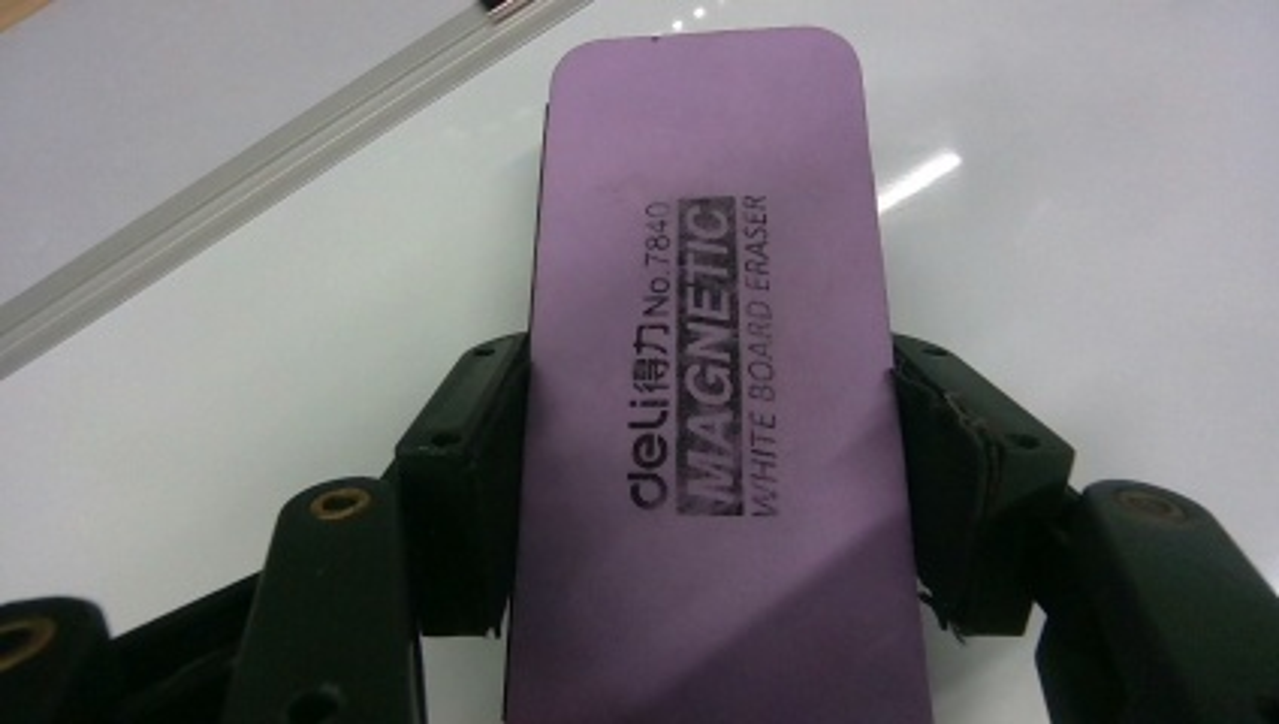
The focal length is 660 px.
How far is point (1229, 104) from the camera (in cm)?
12.0
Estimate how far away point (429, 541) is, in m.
0.069
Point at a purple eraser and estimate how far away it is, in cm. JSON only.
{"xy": [716, 607], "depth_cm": 7.4}
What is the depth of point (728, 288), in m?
0.086
